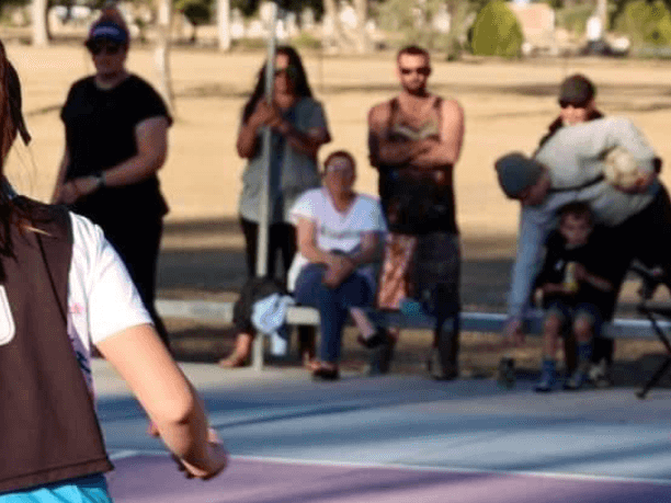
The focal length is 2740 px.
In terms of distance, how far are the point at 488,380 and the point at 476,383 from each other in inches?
6.0

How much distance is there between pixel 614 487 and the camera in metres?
11.5

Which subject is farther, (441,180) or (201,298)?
(201,298)

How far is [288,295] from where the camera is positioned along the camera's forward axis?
50.7 feet

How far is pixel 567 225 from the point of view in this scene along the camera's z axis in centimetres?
1474

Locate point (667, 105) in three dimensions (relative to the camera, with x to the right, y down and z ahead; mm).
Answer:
(8422, -3702, 69751)

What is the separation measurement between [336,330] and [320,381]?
12.8 inches

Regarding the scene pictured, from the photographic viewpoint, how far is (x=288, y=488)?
36.8 ft

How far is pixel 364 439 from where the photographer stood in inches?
507

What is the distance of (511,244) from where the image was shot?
1115 inches

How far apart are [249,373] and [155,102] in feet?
10.5

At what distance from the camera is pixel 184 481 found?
444 inches

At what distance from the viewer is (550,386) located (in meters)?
15.1

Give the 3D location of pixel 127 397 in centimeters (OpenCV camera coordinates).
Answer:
(-111, 78, 1469)

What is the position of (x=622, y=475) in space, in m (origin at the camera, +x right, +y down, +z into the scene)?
(1.24, 0.96, 11.83)

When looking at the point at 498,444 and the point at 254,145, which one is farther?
the point at 254,145

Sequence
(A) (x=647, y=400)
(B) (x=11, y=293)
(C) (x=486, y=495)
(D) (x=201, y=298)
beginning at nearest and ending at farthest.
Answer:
(B) (x=11, y=293)
(C) (x=486, y=495)
(A) (x=647, y=400)
(D) (x=201, y=298)

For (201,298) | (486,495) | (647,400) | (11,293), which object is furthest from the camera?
(201,298)

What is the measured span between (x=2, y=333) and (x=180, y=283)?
60.7 ft

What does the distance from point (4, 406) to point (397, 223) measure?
1119 cm

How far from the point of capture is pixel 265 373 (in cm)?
1574

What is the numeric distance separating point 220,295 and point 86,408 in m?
17.0

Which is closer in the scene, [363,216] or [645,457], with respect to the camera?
[645,457]
